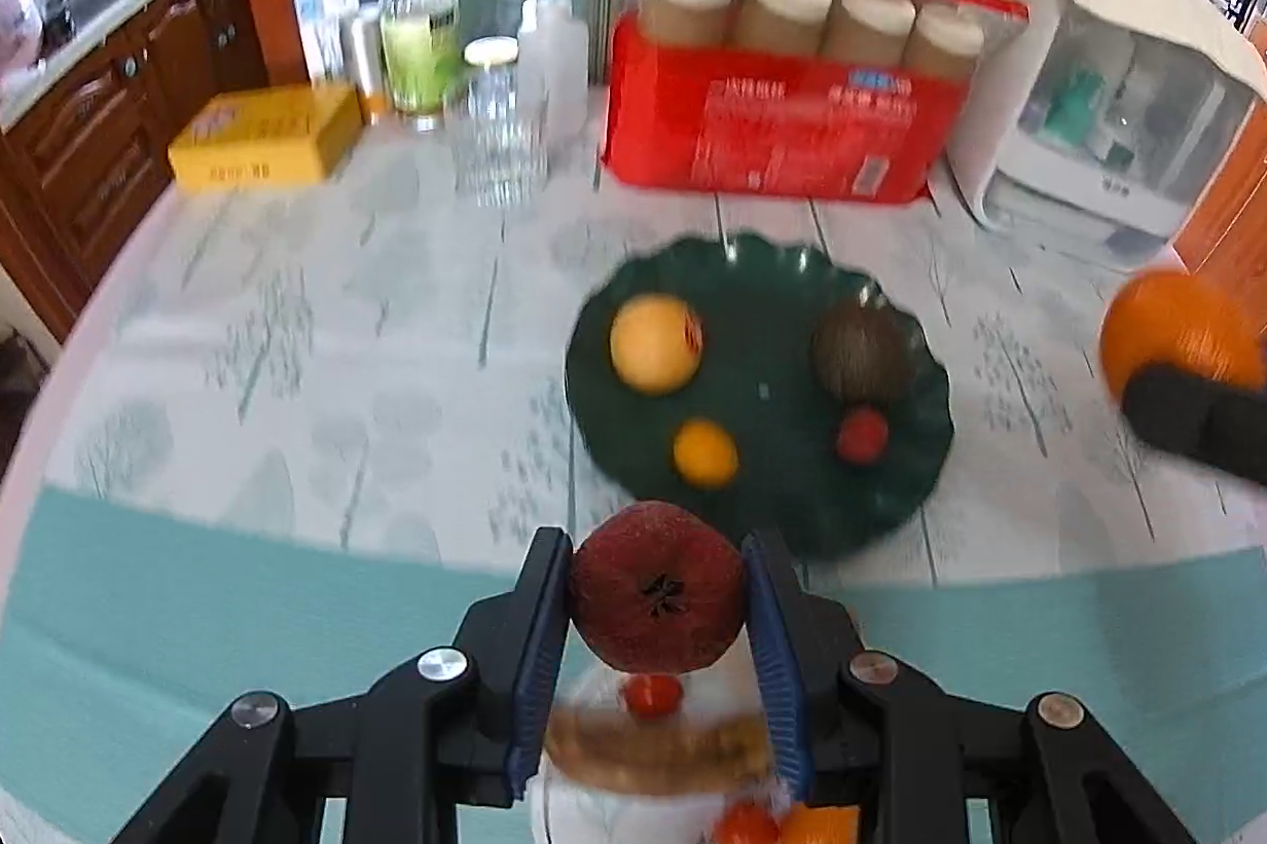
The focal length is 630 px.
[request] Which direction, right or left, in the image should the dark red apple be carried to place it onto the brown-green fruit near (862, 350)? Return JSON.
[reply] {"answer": "right"}
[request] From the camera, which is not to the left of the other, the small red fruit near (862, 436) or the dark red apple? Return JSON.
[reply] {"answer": "the small red fruit"}
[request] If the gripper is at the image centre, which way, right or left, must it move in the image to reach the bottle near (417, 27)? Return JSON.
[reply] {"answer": "left"}
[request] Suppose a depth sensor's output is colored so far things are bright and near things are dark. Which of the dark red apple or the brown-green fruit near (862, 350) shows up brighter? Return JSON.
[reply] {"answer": "the brown-green fruit"}
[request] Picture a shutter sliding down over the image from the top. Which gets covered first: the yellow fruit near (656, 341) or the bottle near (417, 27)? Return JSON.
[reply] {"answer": "the bottle"}
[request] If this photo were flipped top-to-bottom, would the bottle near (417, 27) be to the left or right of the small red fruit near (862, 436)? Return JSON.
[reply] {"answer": "left"}
